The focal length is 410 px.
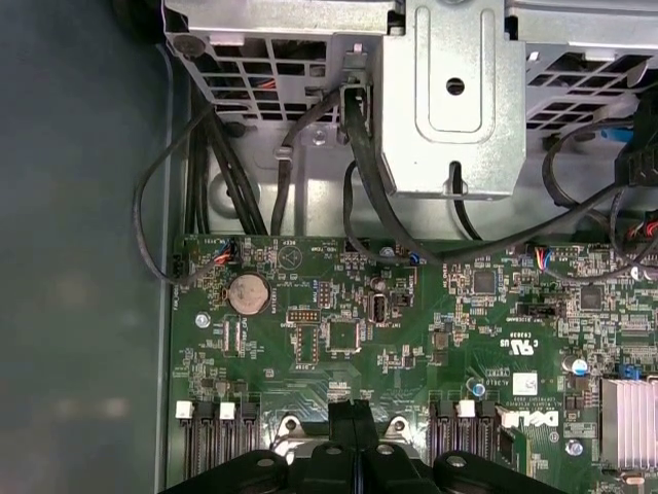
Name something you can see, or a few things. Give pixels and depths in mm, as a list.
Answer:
- metal drive cage (452, 103): 133 mm

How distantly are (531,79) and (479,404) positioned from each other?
0.487ft

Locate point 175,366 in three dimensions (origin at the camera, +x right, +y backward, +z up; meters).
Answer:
(-0.078, -0.208, -0.059)

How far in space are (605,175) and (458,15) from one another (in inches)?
6.12

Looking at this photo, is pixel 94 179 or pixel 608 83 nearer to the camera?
pixel 94 179

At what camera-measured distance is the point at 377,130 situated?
0.459 ft

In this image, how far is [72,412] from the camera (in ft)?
0.42

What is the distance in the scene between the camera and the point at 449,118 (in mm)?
133

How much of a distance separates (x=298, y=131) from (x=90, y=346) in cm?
14.0

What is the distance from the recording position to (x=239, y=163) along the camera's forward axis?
0.22m

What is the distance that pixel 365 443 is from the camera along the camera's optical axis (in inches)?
4.71

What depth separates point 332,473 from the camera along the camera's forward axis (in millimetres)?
92

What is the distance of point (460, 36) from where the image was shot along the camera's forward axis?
0.13 m

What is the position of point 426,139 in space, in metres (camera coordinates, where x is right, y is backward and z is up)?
(0.033, -0.134, 0.037)

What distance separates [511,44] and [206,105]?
0.14 meters

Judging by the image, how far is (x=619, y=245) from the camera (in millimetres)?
209

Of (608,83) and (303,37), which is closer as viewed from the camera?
(303,37)

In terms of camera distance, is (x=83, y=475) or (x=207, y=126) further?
(x=207, y=126)
